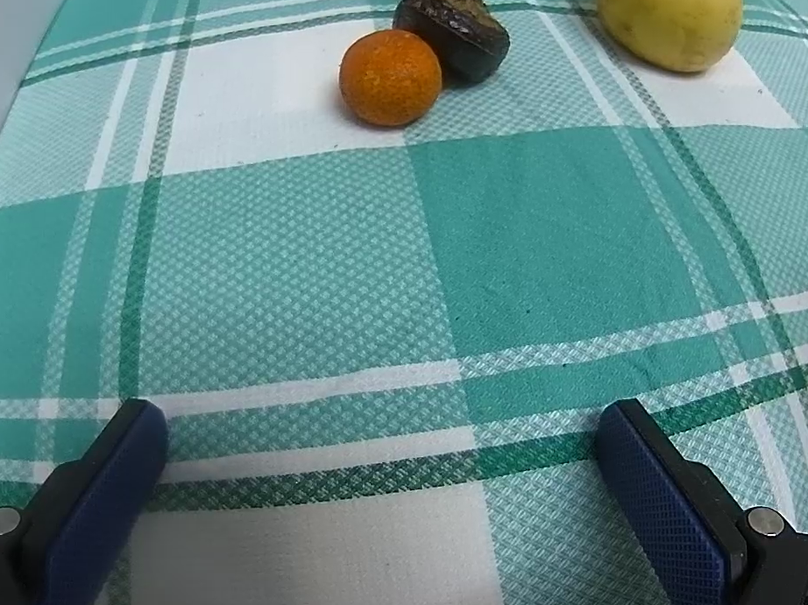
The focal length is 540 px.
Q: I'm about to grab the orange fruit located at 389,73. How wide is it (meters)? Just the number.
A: 0.03
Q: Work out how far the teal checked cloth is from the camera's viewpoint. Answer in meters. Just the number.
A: 0.09
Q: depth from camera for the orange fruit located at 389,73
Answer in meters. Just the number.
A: 0.15
